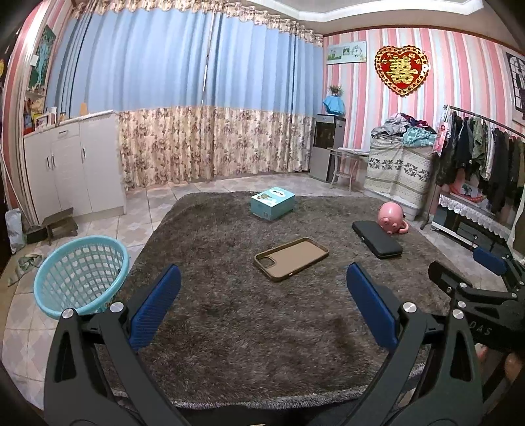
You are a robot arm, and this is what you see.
> To bring the camera into contact with one of the pink pig-shaped mug or the covered chest, which needs less travel?
The pink pig-shaped mug.
> To stretch a string straight from the camera to one object, which needs the longer string, the covered chest or the pink pig-shaped mug?
The covered chest.
